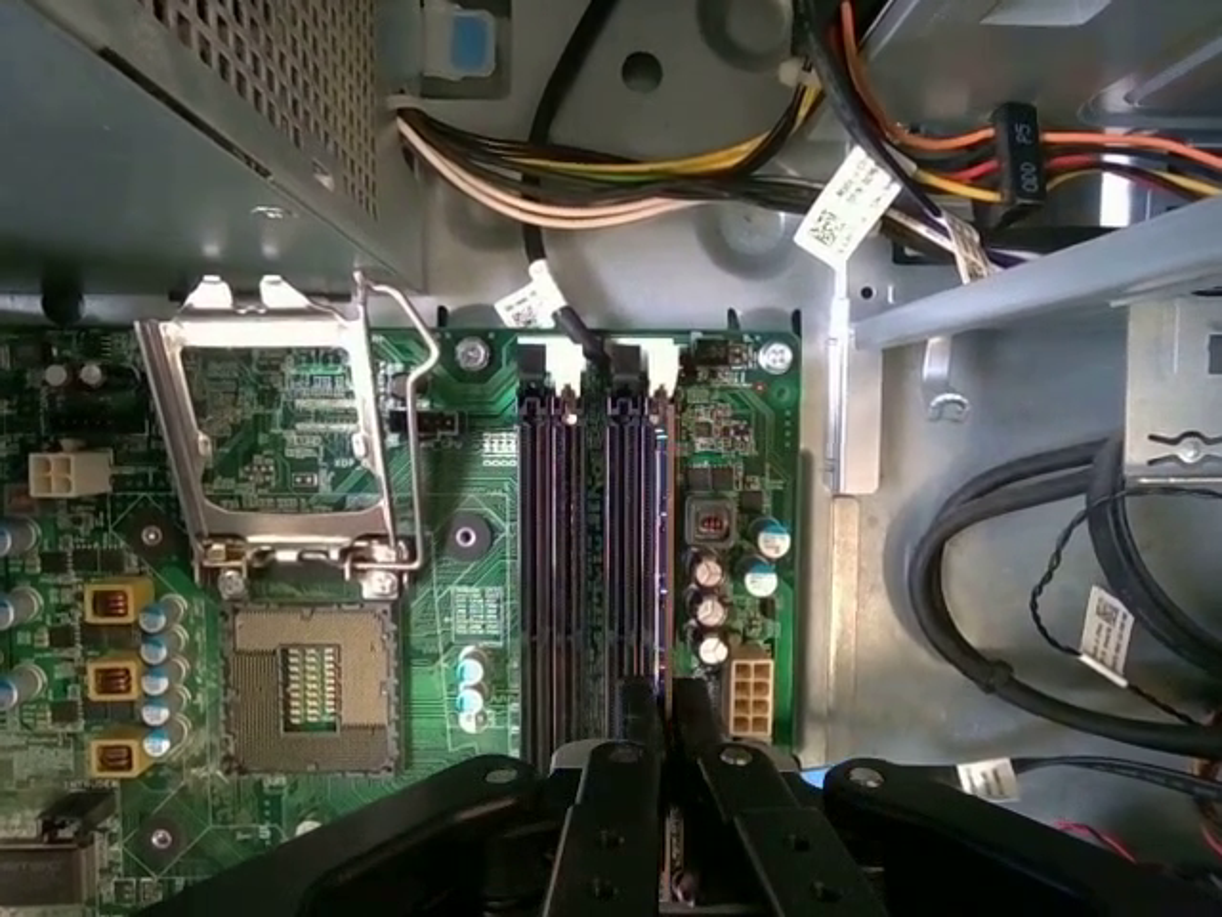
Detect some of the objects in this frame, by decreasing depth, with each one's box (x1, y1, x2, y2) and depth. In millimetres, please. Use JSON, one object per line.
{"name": "thick black cable", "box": [907, 464, 1222, 758], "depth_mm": 195}
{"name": "thick black cable", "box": [523, 0, 617, 365], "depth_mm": 183}
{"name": "blue silver capacitor", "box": [0, 663, 48, 713], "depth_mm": 177}
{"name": "metal bracket", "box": [136, 275, 439, 600], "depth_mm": 176}
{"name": "blue silver capacitor", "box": [741, 556, 779, 598], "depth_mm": 176}
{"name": "thick black cable", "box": [1012, 757, 1222, 802], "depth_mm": 176}
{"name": "green motherboard", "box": [0, 329, 800, 915], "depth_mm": 175}
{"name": "black memory slot", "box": [519, 386, 584, 766], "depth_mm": 174}
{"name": "blue silver capacitor", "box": [0, 586, 42, 630], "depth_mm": 174}
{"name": "blue silver capacitor", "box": [141, 714, 189, 760], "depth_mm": 173}
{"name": "blue silver capacitor", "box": [0, 518, 40, 558], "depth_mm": 173}
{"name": "blue silver capacitor", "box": [139, 686, 185, 728], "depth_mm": 172}
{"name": "blue silver capacitor", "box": [141, 657, 189, 697], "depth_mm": 172}
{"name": "thick black cable", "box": [1088, 436, 1222, 676], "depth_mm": 172}
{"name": "blue silver capacitor", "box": [137, 594, 185, 634], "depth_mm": 171}
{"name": "blue silver capacitor", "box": [139, 627, 187, 667], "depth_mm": 171}
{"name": "metal bracket", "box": [920, 336, 970, 422], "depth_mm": 158}
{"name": "metal bracket", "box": [1125, 296, 1222, 483], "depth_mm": 142}
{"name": "thick black cable", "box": [802, 0, 941, 220], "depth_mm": 133}

